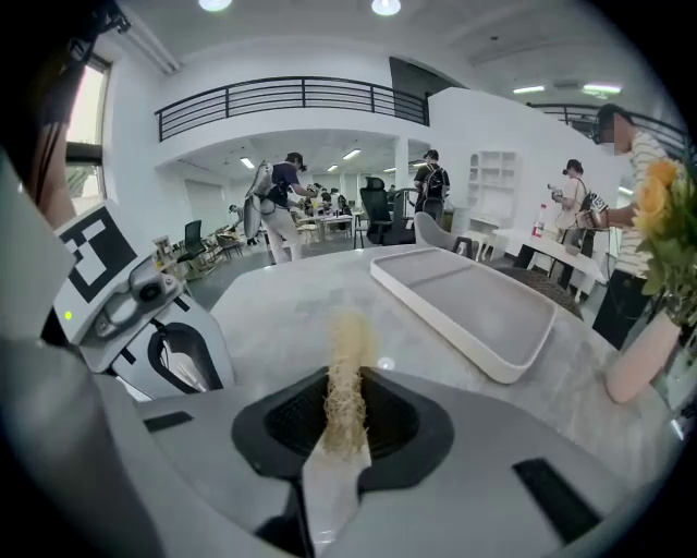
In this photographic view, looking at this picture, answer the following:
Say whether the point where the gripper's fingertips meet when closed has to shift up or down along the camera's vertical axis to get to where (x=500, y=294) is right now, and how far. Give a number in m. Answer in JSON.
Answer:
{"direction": "up", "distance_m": 0.033}

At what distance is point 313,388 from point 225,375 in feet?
0.311

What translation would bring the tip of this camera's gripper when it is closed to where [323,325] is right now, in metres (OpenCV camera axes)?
(-0.027, 0.006, 0.120)

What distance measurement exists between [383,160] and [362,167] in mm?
674

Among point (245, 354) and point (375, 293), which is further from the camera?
point (375, 293)

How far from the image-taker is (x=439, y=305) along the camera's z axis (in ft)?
0.751

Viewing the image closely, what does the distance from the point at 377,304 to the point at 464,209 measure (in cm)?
385.1

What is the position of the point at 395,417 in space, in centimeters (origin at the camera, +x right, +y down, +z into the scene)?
(2.2, 6.2, 6.3)

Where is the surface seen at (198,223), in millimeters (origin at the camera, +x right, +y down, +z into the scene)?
(-2588, -1037, 2185)

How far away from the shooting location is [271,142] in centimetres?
274.4

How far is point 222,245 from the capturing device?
3.649 meters

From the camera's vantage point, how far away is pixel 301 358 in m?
0.179

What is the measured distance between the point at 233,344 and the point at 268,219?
168.9 centimetres

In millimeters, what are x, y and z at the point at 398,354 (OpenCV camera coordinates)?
(57, 81, 176)

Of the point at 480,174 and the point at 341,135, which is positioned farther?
the point at 341,135

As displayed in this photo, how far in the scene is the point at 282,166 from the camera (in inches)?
54.02

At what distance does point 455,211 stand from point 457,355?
3.976 m

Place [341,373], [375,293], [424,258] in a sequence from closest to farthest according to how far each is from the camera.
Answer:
[341,373] < [375,293] < [424,258]

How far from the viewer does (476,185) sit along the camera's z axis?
2522 mm

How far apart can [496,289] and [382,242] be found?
1.750m

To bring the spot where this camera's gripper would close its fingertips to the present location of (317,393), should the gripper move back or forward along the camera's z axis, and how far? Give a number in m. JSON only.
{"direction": "back", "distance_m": 0.027}

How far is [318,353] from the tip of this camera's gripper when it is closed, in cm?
8.7

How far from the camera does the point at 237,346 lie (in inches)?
7.64

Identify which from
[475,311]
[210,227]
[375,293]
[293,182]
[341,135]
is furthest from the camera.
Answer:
[210,227]

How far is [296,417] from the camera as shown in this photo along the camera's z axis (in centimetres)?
6.1

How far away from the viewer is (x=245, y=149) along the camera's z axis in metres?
2.747

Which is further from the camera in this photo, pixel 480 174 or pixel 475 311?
pixel 480 174
